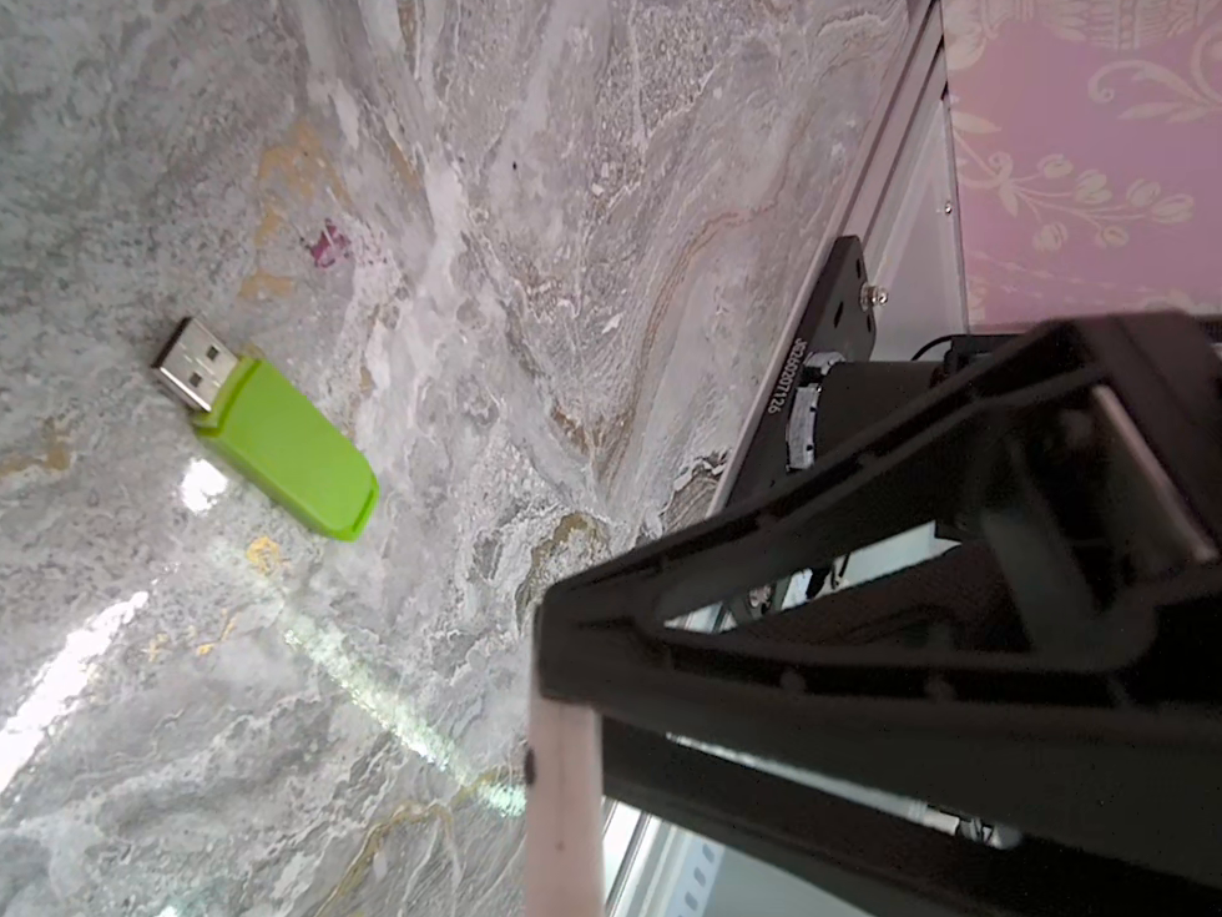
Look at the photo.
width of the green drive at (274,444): 2.0 cm
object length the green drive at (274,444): 5.4 cm
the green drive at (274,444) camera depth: 17.1 cm
